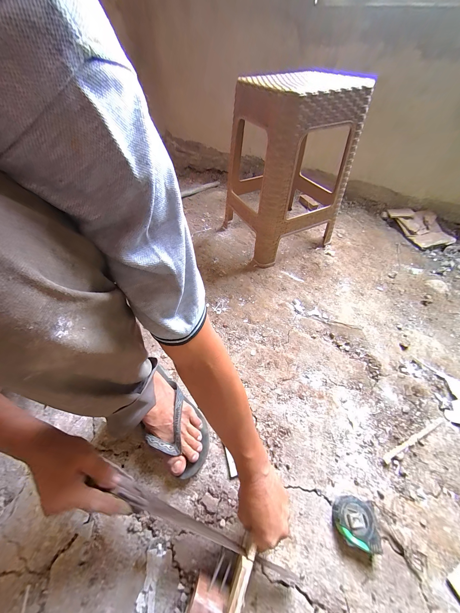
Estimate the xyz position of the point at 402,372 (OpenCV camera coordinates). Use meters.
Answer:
(0.478, 0.183, 0.565)

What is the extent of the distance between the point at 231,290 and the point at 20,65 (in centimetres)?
64.8

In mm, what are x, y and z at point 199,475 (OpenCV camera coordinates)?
(-65, 360, 433)

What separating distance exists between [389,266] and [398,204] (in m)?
0.507

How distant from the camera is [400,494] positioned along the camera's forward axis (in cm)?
42.6

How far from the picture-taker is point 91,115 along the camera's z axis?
10.6 centimetres

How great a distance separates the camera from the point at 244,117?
58.0 centimetres

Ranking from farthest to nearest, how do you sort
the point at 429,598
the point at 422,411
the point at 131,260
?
the point at 422,411 → the point at 429,598 → the point at 131,260

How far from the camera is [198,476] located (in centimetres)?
43.3

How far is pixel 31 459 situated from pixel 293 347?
1.867 ft

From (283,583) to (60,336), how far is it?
53.6 cm

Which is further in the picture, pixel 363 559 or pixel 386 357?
pixel 386 357

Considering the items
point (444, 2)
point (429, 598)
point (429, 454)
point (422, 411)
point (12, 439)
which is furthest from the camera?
point (444, 2)

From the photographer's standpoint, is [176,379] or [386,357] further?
[386,357]

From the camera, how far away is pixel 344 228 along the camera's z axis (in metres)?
0.964

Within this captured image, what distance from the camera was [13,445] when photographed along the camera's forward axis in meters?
0.280

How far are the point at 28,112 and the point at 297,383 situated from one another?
0.609m

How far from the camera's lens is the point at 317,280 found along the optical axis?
76.7 cm

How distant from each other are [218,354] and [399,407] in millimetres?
556

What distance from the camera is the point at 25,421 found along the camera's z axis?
29.6 cm

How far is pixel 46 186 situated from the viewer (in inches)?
4.75

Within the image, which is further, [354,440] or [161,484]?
[354,440]

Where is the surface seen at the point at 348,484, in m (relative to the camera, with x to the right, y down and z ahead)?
(0.251, 0.378, 0.433)
